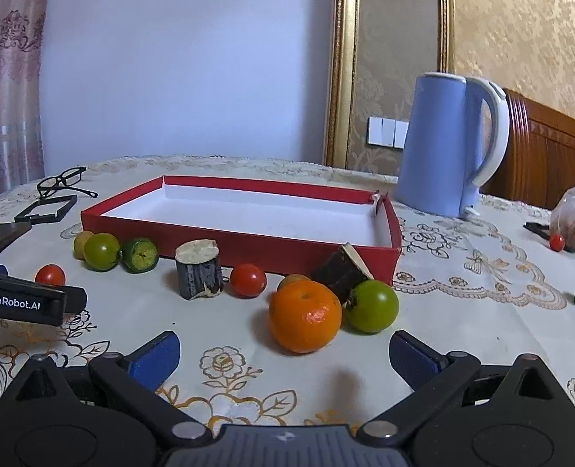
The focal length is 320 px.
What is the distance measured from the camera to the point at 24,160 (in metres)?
1.056

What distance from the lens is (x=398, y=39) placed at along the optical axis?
884 mm

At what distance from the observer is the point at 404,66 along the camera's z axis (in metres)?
0.913

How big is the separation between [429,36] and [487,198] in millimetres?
619

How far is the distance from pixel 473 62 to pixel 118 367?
1.291 meters

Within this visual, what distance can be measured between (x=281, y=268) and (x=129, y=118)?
1.114 metres

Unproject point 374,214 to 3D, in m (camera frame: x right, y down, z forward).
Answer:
(0.115, -0.027, 0.423)

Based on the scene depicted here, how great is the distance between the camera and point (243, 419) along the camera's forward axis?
13.6 cm

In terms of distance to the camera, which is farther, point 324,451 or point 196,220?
point 196,220

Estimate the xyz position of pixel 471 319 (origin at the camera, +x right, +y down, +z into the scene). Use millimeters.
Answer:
(143, 64, 217)

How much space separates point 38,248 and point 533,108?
1.435 meters

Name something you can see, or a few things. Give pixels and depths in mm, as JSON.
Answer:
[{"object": "cream tablecloth", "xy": [484, 271], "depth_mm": 298}, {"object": "blue kettle", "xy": [441, 144], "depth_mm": 455}, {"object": "round orange", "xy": [304, 316], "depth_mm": 173}]

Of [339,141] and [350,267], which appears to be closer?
[350,267]

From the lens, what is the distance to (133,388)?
0.218 feet

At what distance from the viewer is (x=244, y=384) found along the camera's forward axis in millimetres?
158

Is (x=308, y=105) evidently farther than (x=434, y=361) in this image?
Yes

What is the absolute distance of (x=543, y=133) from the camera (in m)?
0.897

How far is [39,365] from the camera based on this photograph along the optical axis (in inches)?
2.58
